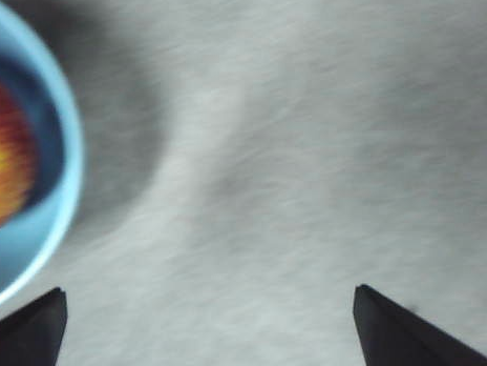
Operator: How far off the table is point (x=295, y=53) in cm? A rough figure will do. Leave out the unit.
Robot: 0
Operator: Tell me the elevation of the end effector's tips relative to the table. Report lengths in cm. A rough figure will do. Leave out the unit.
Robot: 9
